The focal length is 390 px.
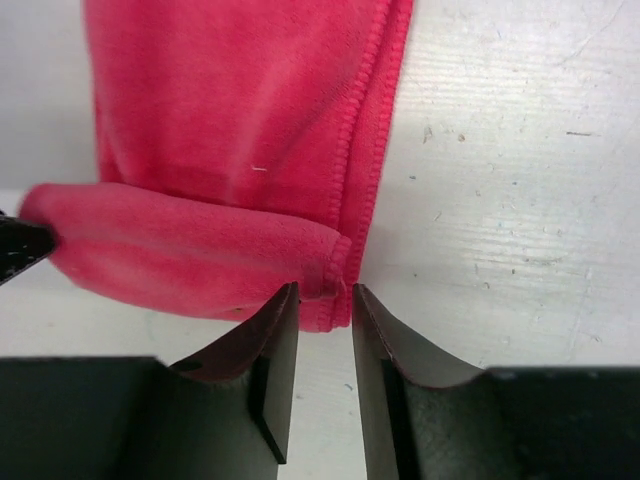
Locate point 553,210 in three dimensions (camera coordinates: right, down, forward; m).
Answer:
(0.102, -0.016, 0.177)

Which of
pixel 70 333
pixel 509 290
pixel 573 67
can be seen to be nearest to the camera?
pixel 573 67

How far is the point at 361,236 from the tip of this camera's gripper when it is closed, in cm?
5.3

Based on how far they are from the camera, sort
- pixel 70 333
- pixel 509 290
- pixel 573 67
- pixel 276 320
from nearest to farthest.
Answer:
pixel 276 320 < pixel 573 67 < pixel 509 290 < pixel 70 333

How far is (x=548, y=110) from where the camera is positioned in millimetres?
166

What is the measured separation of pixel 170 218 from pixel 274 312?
0.085m

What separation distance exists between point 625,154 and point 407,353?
151 mm

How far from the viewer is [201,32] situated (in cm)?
16.5

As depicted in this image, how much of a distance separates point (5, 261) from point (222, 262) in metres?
0.083

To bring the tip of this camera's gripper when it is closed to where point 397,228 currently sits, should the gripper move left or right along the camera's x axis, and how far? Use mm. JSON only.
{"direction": "right", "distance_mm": 35}

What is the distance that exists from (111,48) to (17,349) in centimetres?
21.6

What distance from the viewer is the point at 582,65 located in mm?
159

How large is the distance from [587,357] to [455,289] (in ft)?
0.242

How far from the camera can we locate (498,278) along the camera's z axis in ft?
0.624

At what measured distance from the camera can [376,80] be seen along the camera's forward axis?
169mm

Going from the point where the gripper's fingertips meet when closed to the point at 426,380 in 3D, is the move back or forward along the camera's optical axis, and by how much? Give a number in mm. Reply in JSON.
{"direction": "back", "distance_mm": 109}

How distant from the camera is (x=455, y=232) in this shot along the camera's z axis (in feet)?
0.615

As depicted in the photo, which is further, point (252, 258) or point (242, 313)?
point (242, 313)

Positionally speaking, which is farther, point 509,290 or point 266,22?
point 509,290

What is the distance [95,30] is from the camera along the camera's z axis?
6.38 inches

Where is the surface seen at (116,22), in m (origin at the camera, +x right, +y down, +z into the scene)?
(-0.088, -0.093, 0.161)

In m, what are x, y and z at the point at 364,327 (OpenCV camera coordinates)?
(0.009, 0.020, 0.099)

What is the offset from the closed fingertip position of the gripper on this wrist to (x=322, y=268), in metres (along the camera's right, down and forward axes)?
(-0.001, -0.008, 0.020)

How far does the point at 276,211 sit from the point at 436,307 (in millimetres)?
94

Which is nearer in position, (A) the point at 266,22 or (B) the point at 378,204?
(A) the point at 266,22

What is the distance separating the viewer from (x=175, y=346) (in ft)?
0.776

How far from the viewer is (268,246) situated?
16.9cm
